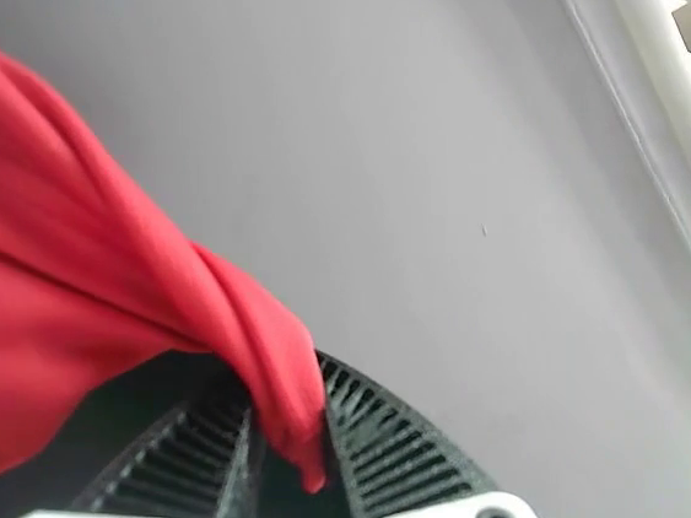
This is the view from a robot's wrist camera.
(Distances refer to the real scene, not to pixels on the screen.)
The vector from the spot at pixel (215,479) to the spot at pixel (467,487) has a length of 4.0cm.
The spot at pixel (467,487) lies at roughly 8.9cm from the camera.
The camera depth at the spot at pixel (393,495) is 8.7cm.
In this image, the depth of the spot at pixel (427,464) is roughly 9.2cm.
The depth of the spot at pixel (346,463) is 9.3cm.
